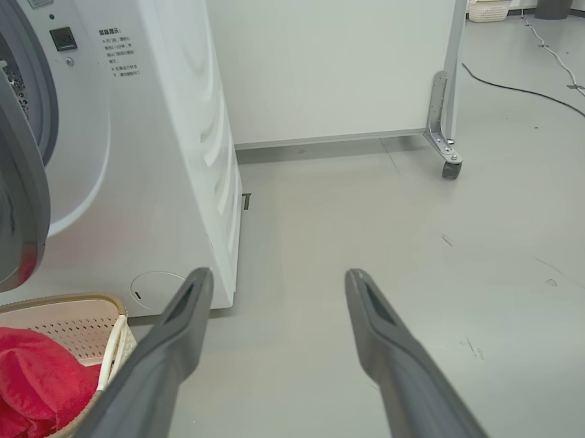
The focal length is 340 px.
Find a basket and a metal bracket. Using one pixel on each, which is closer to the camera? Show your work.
Basket: at (83, 319), depth ≈ 52.2 cm
Metal bracket: at (435, 136), depth ≈ 94.4 cm
Depths: 52.2 < 94.4
Closer: basket
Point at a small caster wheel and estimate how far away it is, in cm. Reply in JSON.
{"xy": [450, 167], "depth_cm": 86.6}
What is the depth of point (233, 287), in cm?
61.9
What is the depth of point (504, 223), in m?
0.73
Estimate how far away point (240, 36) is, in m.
0.83
